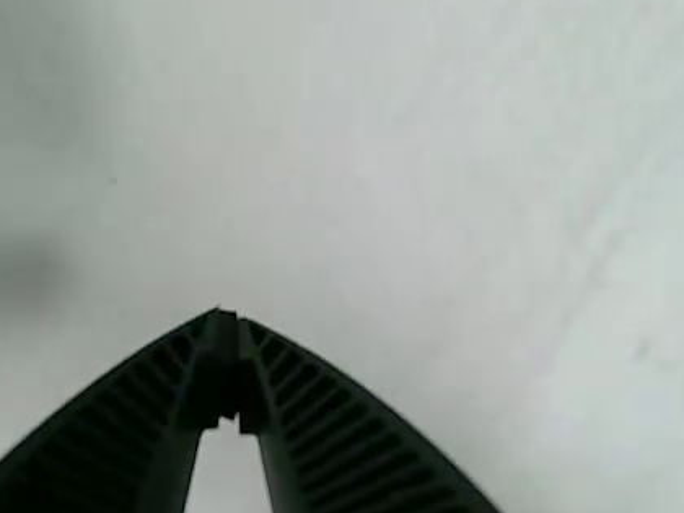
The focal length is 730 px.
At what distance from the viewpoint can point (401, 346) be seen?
0.18 meters

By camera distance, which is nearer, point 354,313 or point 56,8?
point 56,8

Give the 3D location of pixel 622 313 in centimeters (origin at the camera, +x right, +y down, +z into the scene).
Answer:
(6.7, 1.4, 18.5)

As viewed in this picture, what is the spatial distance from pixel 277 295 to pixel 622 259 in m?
0.08

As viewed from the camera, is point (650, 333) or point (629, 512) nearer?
point (650, 333)

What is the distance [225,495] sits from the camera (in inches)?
7.79

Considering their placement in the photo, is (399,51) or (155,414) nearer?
(155,414)

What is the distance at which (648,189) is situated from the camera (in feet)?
0.54

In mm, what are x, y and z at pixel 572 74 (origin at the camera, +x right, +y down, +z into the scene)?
(44, -35, 147)

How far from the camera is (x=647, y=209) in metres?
0.17

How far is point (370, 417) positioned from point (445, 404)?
9.4 cm

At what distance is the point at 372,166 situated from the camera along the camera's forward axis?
15.0 cm

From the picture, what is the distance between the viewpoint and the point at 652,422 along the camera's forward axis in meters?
0.21

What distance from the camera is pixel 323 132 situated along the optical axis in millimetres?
144

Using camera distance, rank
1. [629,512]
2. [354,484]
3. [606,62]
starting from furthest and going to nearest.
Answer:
1. [629,512]
2. [606,62]
3. [354,484]

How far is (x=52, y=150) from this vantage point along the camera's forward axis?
135 millimetres

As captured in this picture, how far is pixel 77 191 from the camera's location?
0.14 metres

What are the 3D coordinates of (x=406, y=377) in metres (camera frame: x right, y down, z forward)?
(0.016, 0.030, 0.185)

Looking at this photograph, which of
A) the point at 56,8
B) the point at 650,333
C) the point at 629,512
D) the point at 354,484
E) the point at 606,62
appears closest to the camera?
the point at 354,484

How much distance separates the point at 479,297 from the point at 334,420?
0.08 m

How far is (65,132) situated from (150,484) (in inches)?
2.86

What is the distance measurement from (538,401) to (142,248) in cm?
11.1
